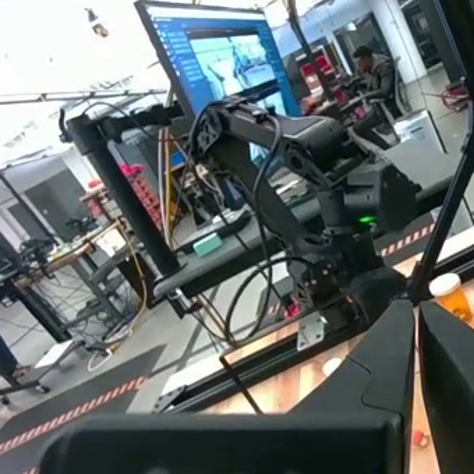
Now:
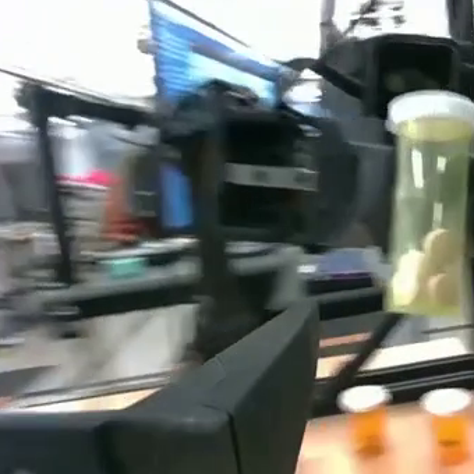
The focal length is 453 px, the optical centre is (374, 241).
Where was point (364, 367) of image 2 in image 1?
[437, 259]
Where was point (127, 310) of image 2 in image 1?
[224, 279]
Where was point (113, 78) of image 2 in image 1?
[94, 73]
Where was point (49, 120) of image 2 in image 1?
[106, 146]
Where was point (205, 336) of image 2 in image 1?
[307, 275]
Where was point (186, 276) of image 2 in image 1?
[261, 236]
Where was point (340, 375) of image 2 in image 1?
[422, 272]
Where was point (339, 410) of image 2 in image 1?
[430, 296]
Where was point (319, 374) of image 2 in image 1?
[400, 277]
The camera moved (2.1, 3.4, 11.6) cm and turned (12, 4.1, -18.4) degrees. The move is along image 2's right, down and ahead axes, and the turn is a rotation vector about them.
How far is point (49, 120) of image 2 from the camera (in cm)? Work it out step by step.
Match in image 1: (106, 146)
Lens distortion: too large to triangulate
Depth by eye ≈ 83.9 cm
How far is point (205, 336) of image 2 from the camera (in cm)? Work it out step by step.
Match in image 1: (307, 275)
Lens distortion: small
Without the rotation = (307, 275) rotated by (-12, -4.1, 18.4) degrees = (248, 343)
Disparity in x = 248 − 205 = 43 px
Pixels from centre = 248 − 374 = -126 px
Depth = (focal length × move right − pixels from centre × move ahead) ÷ disparity = (453 × 2.1 − (-126) × 11.6) ÷ 43 = (951.3 − (-1461.6)) ÷ 43 = 2412.9 ÷ 43 = 56.1 cm
